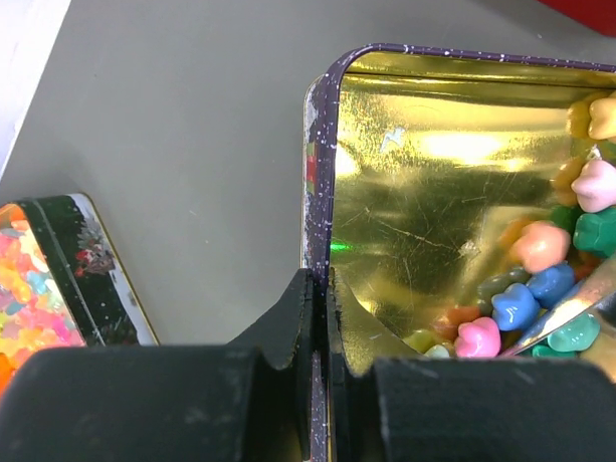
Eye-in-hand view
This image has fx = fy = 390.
What is the distance between the camera and the surface at (359, 325)?
(1) 2.1 cm (2) 9.0 cm (3) 4.4 cm (4) 18.6 cm
(2)
camera to the surface at (278, 118) distance pls
(1) 12.8 cm (2) 3.2 cm (3) 25.6 cm (4) 6.4 cm
(3)
From this vantage point, how far off is the surface at (418, 342)?
(1) 38.4 cm (2) 20.6 cm (3) 11.1 cm
(2)
How far away from the viewer does the surface at (409, 272) sit?
(1) 19.6 cm (2) 12.1 cm (3) 31.6 cm
(1)
Which one is farther, camera-wise: the surface at (269, 94) or the surface at (160, 308)?
(1) the surface at (160, 308) (2) the surface at (269, 94)
(1)
